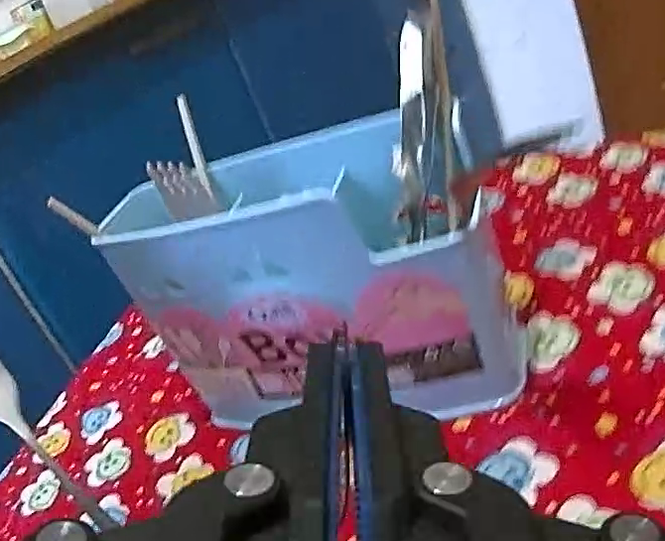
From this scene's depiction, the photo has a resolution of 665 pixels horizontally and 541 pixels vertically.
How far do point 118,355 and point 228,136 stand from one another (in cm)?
52.1

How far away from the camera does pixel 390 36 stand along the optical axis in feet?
3.985

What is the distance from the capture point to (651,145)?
1.425ft

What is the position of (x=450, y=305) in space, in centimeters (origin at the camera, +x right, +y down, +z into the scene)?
(5.2, 1.6, 26.7)

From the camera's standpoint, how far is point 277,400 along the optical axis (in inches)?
13.07

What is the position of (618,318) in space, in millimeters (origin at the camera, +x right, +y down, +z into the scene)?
(157, 29, 309)

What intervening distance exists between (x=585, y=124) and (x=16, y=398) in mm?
1546

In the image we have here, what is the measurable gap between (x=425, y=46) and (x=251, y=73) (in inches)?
29.39

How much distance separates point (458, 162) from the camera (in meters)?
0.270

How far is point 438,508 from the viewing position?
7.8cm

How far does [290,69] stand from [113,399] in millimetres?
730

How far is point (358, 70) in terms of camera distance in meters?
1.145

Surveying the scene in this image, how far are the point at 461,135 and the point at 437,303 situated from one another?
0.075 metres

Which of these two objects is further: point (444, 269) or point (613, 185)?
point (613, 185)

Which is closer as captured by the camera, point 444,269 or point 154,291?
point 444,269

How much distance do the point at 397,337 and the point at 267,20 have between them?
0.822 meters

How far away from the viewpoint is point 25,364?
0.703m

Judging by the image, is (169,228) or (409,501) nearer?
(409,501)

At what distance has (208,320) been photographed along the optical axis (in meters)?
0.302

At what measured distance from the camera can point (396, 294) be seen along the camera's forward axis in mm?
266

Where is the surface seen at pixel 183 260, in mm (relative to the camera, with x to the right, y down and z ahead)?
(-71, -4, 282)

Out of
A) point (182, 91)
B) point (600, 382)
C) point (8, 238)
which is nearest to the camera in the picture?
point (600, 382)

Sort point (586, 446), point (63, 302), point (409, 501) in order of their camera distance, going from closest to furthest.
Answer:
1. point (409, 501)
2. point (586, 446)
3. point (63, 302)
